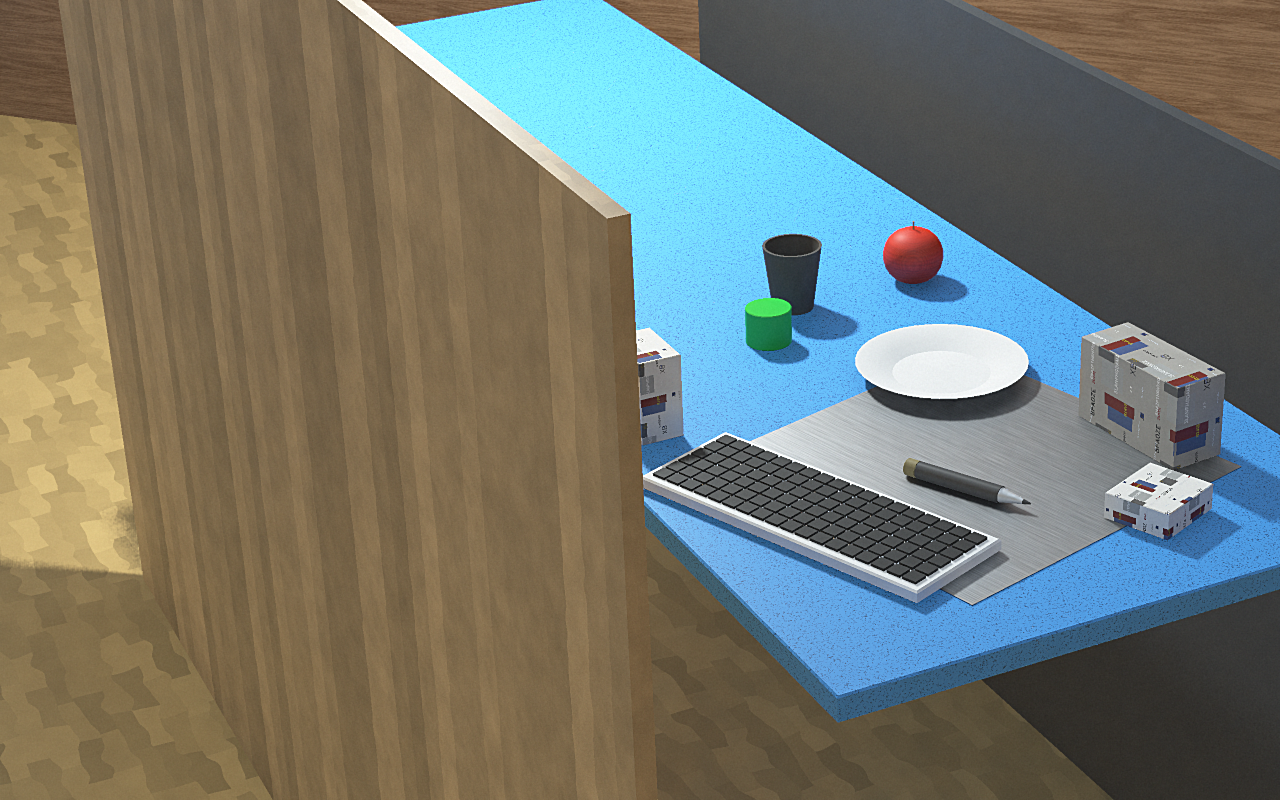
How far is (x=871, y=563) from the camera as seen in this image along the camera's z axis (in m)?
2.438

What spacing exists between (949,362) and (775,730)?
105.3 centimetres

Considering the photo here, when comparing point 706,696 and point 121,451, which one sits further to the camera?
point 121,451

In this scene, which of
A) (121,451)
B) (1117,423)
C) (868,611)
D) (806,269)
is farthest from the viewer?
(121,451)

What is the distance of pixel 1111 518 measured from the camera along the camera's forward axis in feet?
8.286

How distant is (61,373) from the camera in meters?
4.943

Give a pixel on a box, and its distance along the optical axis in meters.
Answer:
[1158,501], 2.498 meters

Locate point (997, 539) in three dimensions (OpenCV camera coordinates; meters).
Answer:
(0.344, 0.134, 2.475)

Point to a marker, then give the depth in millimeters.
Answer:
(960, 482), 2581 millimeters

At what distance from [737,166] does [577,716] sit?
4.205 ft

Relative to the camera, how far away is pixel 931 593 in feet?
7.916

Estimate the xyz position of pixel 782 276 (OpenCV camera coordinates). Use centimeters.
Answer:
(16.4, -14.2, 296.5)

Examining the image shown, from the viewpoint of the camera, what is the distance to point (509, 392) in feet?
7.458

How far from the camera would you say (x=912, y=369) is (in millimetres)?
2839

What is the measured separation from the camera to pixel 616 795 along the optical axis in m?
2.250

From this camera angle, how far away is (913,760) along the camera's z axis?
3.670m

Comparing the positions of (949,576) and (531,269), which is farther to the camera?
(949,576)

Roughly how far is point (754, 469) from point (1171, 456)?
42.2cm

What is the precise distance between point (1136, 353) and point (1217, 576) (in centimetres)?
30.9
